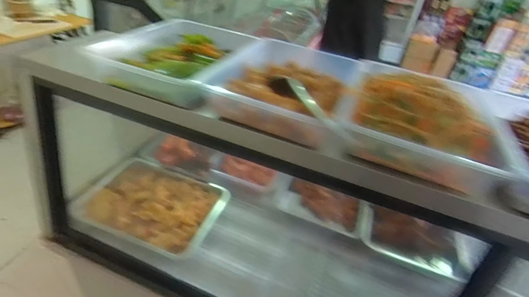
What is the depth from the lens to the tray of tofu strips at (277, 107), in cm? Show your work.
Edges: (211, 73), (345, 108)
Actual span parallel to the image plane ≈ 27.5 cm
Span in pixels = sqrt((345 - 211)^2 + (108 - 73)^2) = 138 px
Focal length ≈ 300 px
Distance = focal length * actual span / span in pixels = 300 * 27.5 / 138 = 59.8 cm
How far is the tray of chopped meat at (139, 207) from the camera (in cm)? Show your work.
Edges: (69, 213), (230, 193)
Actual span parallel to the image plane ≈ 50.0 cm
Span in pixels = sqrt((230 - 69)^2 + (213 - 193)^2) = 162 px
Distance = focal length * actual span / span in pixels = 300 * 50.0 / 162 = 92.6 cm
